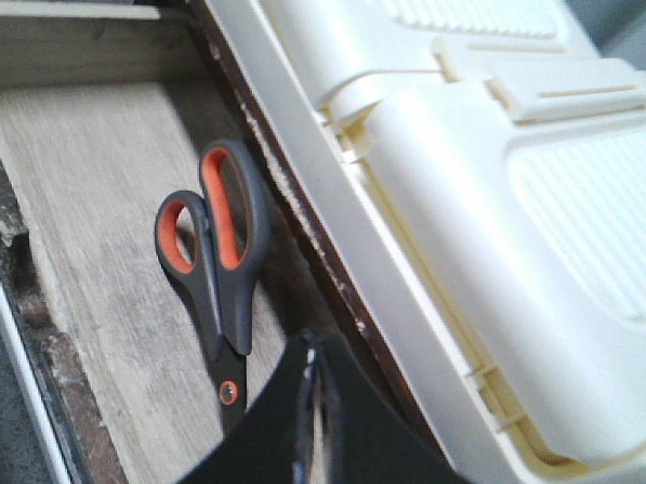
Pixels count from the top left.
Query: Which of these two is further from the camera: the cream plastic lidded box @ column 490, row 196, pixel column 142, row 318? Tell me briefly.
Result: Pixel column 142, row 318 is deeper.
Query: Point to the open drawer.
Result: column 80, row 174
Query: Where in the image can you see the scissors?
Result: column 218, row 263
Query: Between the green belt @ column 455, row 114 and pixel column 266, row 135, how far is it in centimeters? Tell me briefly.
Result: The camera can't see the green belt from here.
